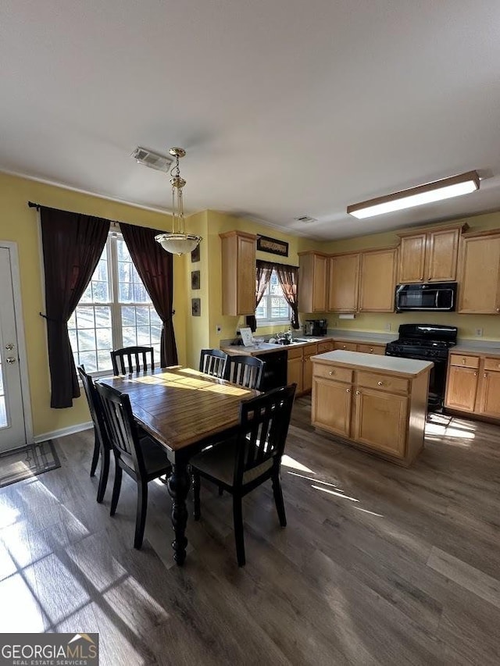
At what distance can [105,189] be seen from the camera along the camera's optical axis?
123 inches

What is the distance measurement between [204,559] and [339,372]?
2.01 metres

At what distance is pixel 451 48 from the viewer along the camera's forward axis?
1412 mm

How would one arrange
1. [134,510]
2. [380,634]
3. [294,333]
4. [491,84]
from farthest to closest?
[294,333] → [134,510] → [491,84] → [380,634]

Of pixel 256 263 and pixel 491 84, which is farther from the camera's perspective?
pixel 256 263

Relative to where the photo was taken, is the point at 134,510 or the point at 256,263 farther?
the point at 256,263

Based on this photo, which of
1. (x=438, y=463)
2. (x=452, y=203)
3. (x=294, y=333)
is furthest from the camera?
(x=294, y=333)

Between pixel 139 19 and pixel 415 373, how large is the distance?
289 cm

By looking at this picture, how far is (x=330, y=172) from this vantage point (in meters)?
2.77

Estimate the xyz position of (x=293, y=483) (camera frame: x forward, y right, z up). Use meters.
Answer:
(2.40, 0.37, -1.29)

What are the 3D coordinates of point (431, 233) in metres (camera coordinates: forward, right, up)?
(4.07, 2.63, 1.44)

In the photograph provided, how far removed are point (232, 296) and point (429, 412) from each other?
3.23 metres

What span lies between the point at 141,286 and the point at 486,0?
3688 millimetres

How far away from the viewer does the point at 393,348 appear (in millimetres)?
4273

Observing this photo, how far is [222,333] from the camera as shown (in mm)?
4070

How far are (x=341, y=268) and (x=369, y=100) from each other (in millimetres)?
3562

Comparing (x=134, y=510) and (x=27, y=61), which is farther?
(x=134, y=510)

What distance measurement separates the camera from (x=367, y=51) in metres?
1.44

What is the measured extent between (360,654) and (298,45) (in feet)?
9.43

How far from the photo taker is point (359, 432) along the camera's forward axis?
9.46 feet

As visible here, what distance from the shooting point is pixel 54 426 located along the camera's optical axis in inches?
124

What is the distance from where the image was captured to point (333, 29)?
132 centimetres

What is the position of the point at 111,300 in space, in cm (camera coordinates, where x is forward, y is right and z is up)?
(354, -175, 41)
